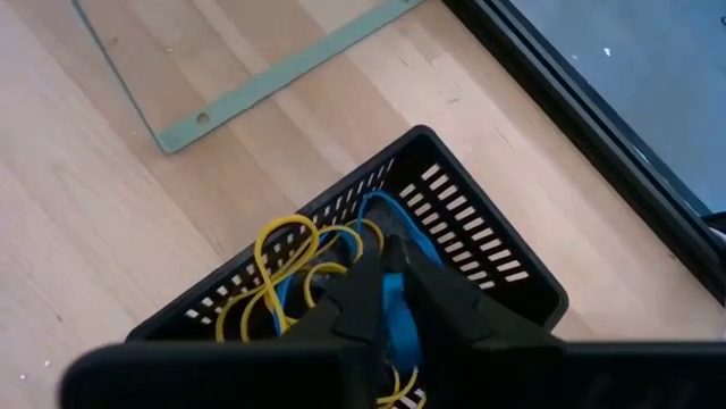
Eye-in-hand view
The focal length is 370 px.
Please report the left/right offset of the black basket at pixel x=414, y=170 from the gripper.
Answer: Right: 1.7 cm.
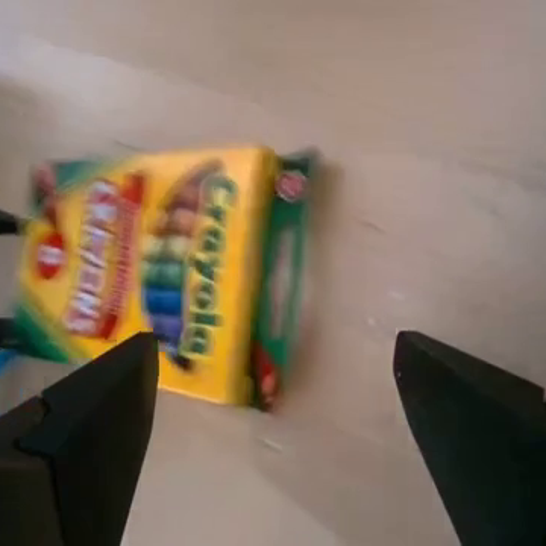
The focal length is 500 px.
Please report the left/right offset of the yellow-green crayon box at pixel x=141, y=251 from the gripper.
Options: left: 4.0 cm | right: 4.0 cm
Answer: left: 4.0 cm
